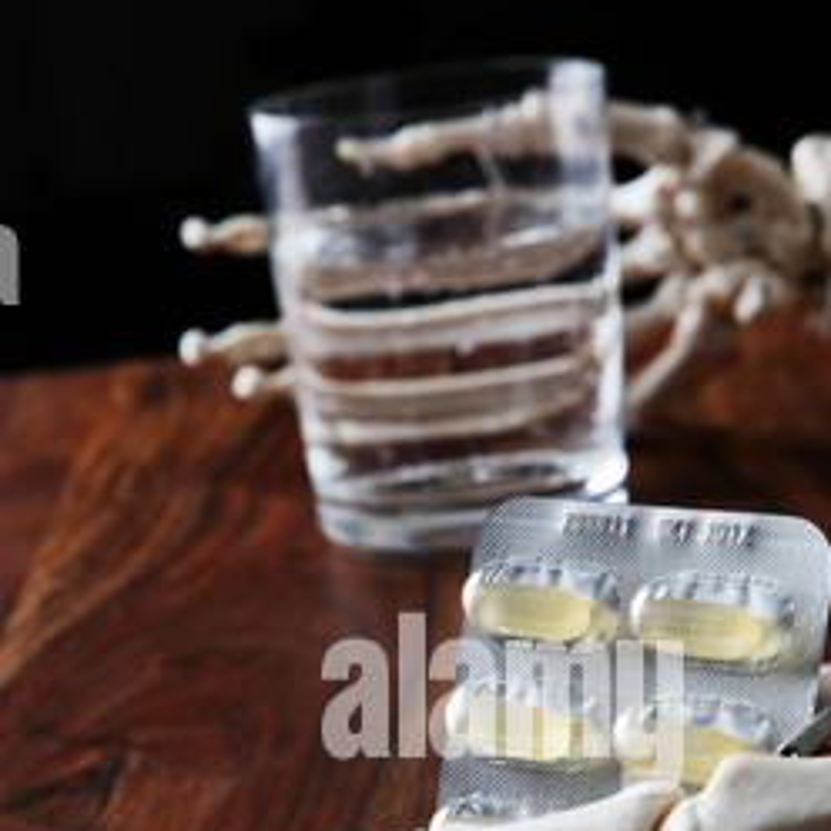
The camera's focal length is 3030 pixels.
**I'm curious how wide the glass of water at [447, 293] is.**
0.073 meters.

**For real, which is bigger: the yellow capsule at [521, 732] or the glass of water at [447, 293]?**
The glass of water.

**Measure the width of the yellow capsule at [521, 732] from the image.**
0.008 meters.

**the yellow capsule at [521, 732] or the glass of water at [447, 293] nearer to camera**
The yellow capsule.

